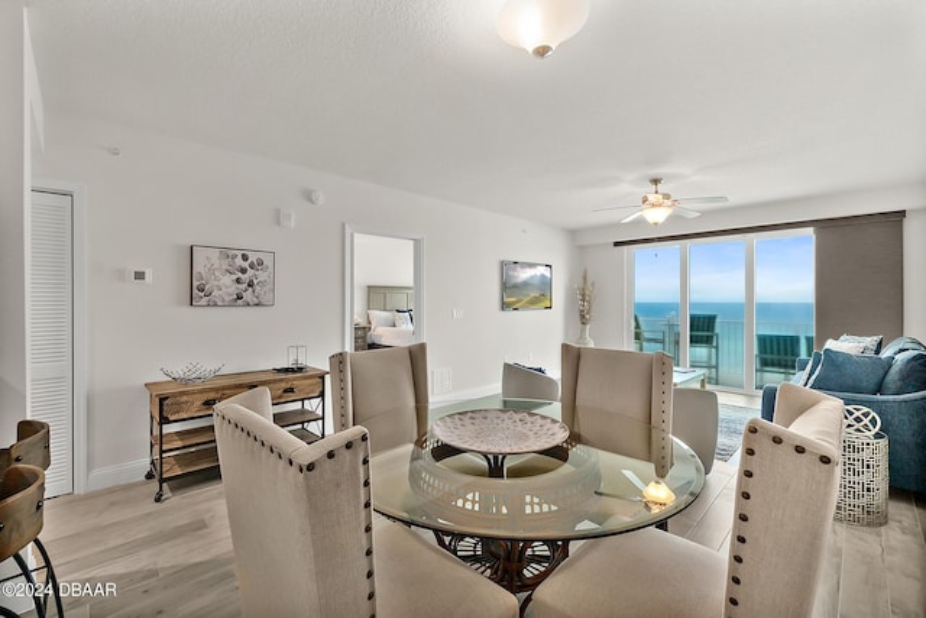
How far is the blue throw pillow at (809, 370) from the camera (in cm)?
348.0
